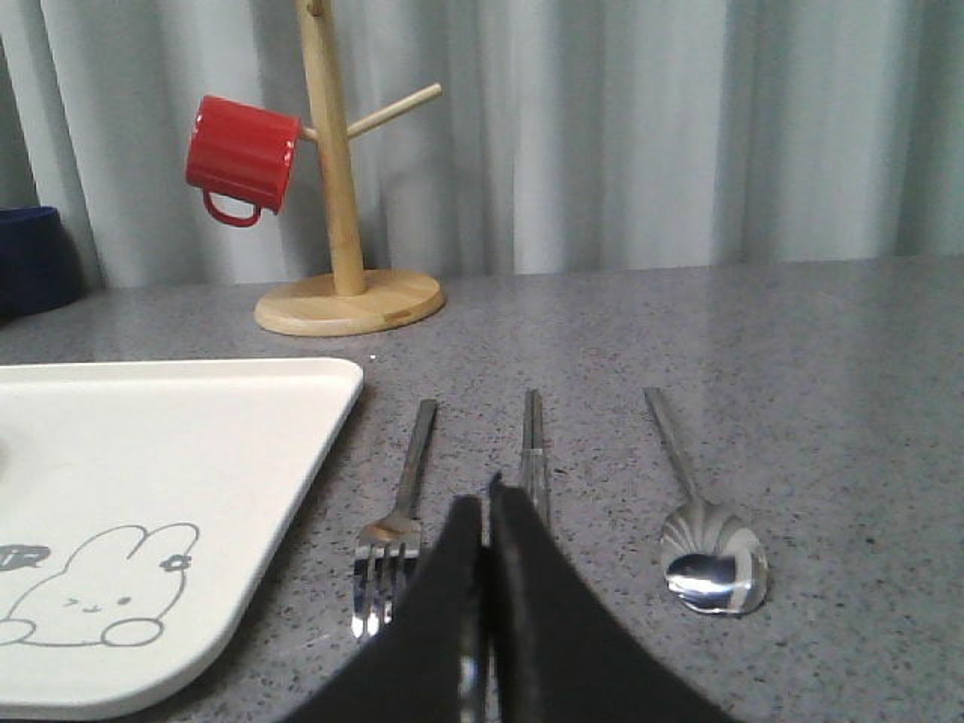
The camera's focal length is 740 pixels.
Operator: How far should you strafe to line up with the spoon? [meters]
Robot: Right by 0.079 meters
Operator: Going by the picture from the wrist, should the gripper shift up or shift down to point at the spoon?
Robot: Down
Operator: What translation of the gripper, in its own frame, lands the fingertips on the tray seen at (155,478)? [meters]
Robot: Left by 0.156 meters, down by 0.112 meters, forward by 0.209 meters
